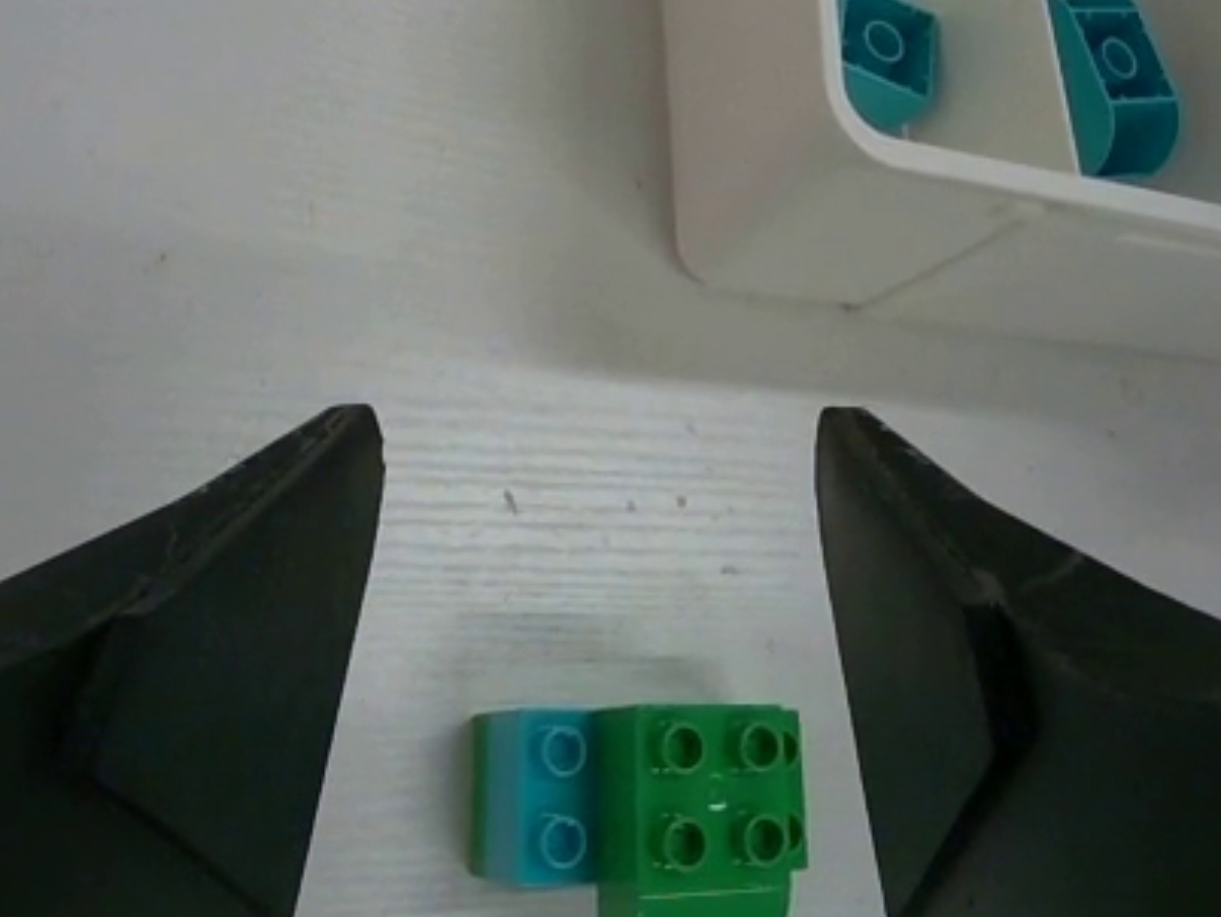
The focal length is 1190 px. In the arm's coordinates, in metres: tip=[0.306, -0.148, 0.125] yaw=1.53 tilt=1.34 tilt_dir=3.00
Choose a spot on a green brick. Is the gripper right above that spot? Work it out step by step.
Green brick: pixel (703, 809)
Going straight down, the gripper lands at: (395, 599)
Error right in the image ≈ 0.049 m
Error up in the image ≈ -0.042 m
Image right, in the arm's axes = (cos(yaw), sin(yaw)) = (cos(1.53), sin(1.53)) = (0.041, 0.999)
Image up, in the arm's axes = (-sin(yaw), cos(yaw)) = (-0.999, 0.041)
Move = error right * image right + error up * image up = 0.049 * (0.041, 0.999) + (-0.042) * (-0.999, 0.041) = (0.044, 0.047) m
New position = tip + move = (0.306, -0.148) + (0.044, 0.047) = (0.350, -0.101) m
Distance to move = sqrt(0.044^2 + 0.047^2) = 0.064 m
Lined up (within 0.02 m)? 0.064 >= 0.02, so no
